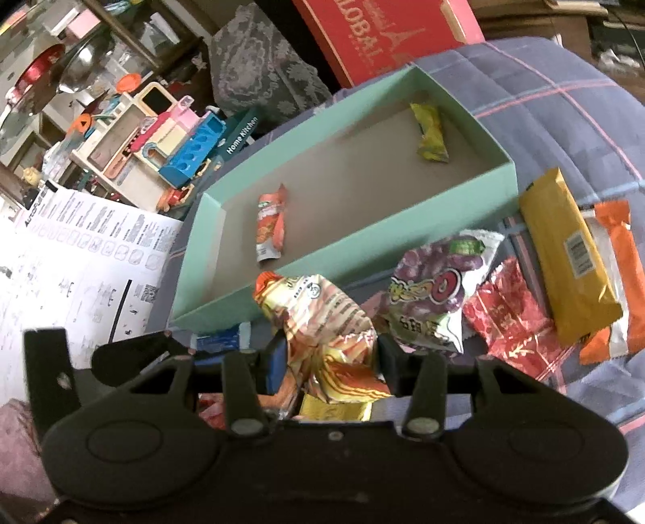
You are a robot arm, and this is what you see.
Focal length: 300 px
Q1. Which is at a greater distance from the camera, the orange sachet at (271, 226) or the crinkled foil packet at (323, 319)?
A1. The orange sachet.

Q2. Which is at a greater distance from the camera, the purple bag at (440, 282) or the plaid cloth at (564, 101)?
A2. The plaid cloth.

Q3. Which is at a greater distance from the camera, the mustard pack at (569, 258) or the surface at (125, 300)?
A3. The surface at (125, 300).

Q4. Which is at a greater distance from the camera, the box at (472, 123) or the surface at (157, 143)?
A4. The surface at (157, 143).

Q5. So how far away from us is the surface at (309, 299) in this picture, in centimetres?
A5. The camera is 13.6 cm from the surface at (309, 299).

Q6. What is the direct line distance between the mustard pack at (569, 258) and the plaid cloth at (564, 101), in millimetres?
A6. About 233 mm.

